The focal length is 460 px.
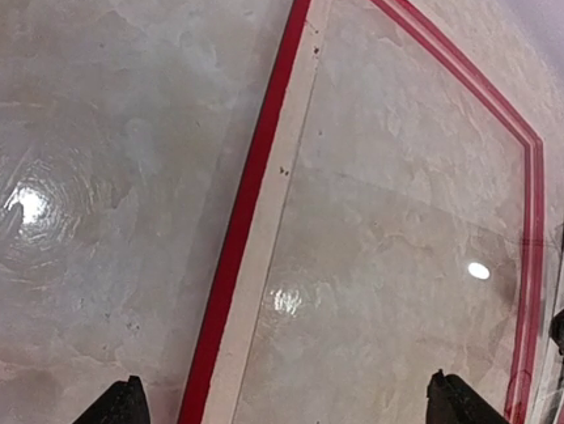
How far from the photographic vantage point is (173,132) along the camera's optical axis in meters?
0.206

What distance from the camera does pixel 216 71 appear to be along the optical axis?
0.224m

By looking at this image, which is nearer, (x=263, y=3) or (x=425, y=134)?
(x=263, y=3)

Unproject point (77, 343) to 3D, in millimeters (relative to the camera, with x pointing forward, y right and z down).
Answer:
(169, -81, 54)

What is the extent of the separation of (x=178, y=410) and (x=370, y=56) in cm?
24.8

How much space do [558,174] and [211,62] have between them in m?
0.480

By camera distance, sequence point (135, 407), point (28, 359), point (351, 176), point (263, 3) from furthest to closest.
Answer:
1. point (351, 176)
2. point (263, 3)
3. point (28, 359)
4. point (135, 407)

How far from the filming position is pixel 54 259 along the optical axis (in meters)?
0.167

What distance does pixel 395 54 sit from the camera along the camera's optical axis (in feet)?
1.052

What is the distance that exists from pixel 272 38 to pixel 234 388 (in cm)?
18.4

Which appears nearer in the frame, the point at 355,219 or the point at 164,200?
the point at 164,200

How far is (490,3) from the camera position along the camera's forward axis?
18.01 inches

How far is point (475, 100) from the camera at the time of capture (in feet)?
1.277

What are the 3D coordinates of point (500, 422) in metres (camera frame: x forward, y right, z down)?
(0.072, 0.039, 0.039)

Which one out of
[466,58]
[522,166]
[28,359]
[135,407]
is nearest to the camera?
[135,407]

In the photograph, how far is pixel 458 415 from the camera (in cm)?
7.8

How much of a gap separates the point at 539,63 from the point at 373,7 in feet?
1.176

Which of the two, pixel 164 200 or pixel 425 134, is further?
pixel 425 134

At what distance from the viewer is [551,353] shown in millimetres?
440

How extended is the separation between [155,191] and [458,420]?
0.516ft

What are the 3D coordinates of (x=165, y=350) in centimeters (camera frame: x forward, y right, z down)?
(19.1, -5.0, 6.0)

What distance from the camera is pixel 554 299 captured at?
45.5 cm

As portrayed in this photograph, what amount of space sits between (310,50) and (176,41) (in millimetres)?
75
